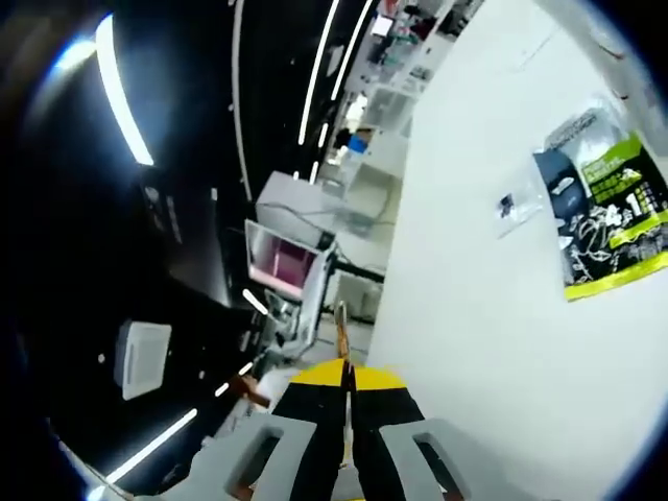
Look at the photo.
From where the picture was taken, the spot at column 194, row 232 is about 54 cm away.
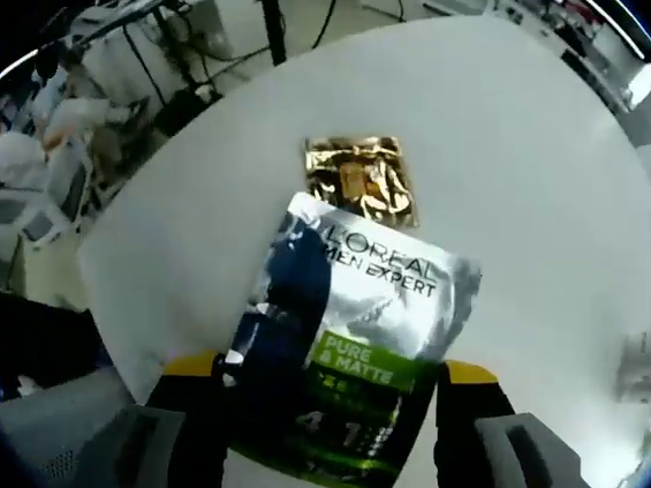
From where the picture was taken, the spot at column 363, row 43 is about 21 cm away.
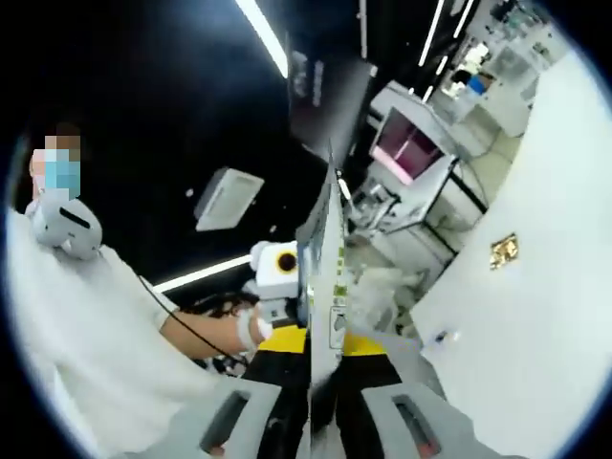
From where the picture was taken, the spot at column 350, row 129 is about 64 cm away.
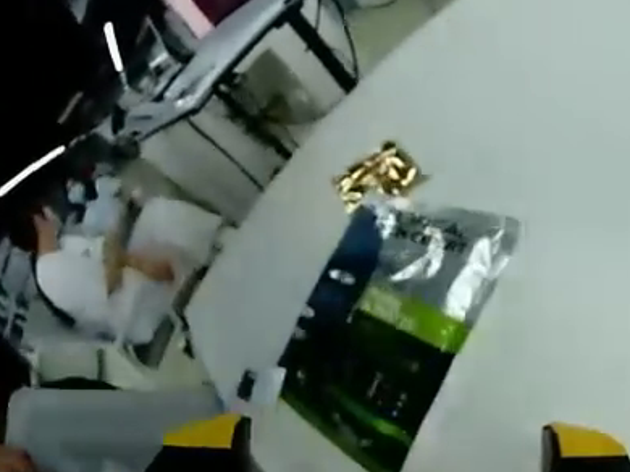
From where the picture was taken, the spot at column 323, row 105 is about 185 cm away.
